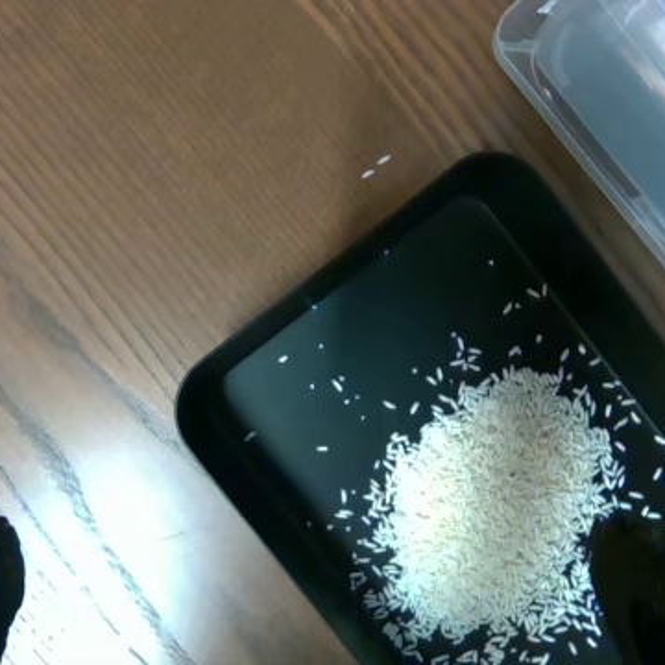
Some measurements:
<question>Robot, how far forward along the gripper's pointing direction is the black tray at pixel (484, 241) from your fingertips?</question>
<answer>roughly 21.0 centimetres</answer>
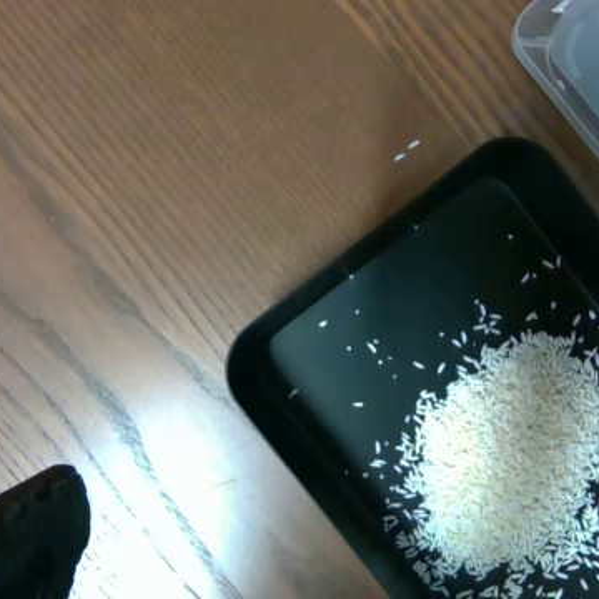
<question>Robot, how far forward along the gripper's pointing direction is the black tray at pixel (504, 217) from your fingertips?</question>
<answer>roughly 21.0 centimetres</answer>
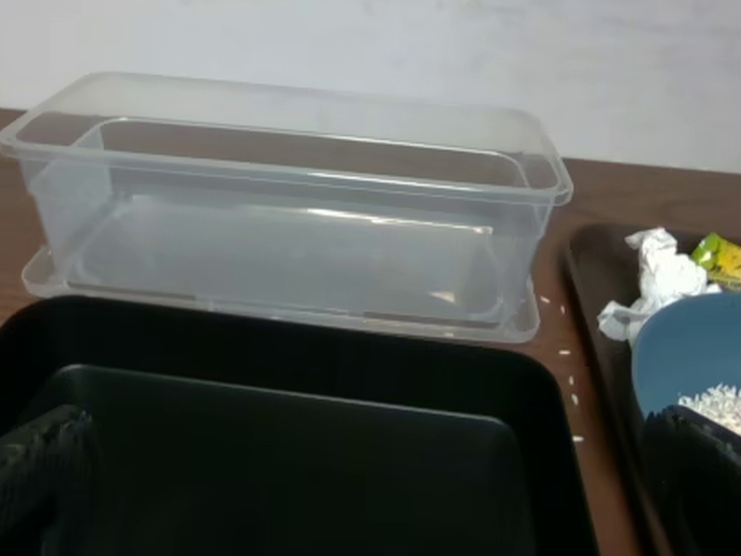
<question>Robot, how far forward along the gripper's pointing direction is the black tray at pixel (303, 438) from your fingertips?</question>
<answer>roughly 14.6 centimetres</answer>
